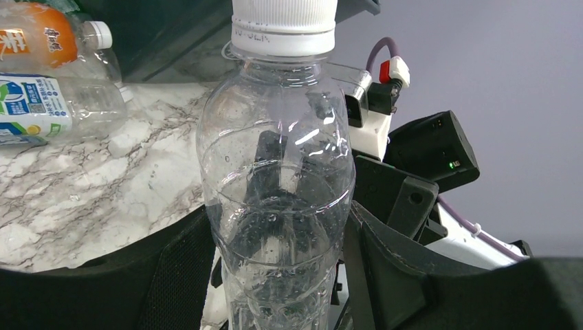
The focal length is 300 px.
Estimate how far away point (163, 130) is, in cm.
48.9
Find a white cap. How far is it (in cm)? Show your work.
Position in the image: (282, 27)
Endpoints: (232, 28), (334, 28)
Size in pixels = 334 - 232 = 102 px
Actual size ≈ 3.2 cm
Distance = focal length × actual size / size in pixels = 300 × 3.2 / 102 = 9.4 cm
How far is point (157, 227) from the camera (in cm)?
43.3
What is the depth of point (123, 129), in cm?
43.1
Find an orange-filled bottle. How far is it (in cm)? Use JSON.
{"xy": [43, 41], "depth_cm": 29.5}
